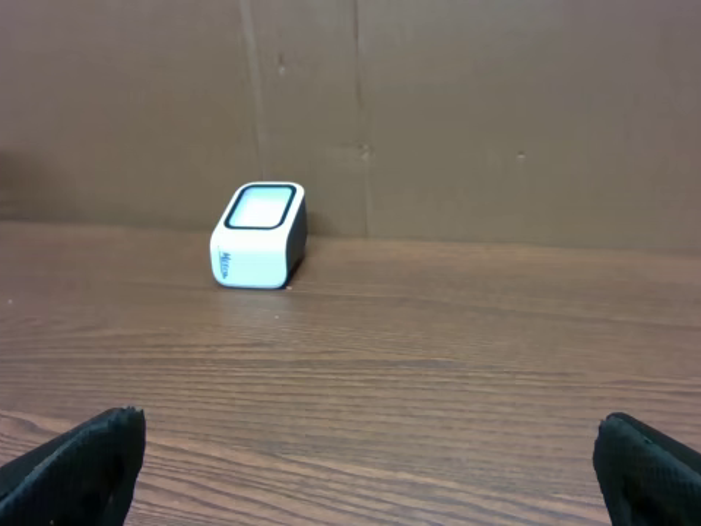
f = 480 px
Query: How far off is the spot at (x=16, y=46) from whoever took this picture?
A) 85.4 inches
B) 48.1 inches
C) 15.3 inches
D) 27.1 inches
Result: D) 27.1 inches
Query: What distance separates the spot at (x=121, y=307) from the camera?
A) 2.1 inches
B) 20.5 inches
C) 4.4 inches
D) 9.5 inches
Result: B) 20.5 inches
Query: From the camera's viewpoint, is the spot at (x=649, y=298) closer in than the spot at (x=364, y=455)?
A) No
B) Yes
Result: A) No
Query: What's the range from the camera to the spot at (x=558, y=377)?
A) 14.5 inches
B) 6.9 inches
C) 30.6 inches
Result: A) 14.5 inches
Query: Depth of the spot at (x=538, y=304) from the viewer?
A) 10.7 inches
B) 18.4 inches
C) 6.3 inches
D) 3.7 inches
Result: B) 18.4 inches
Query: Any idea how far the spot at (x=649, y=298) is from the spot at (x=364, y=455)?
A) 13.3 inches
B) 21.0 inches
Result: A) 13.3 inches
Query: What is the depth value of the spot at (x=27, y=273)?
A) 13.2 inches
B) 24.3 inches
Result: B) 24.3 inches
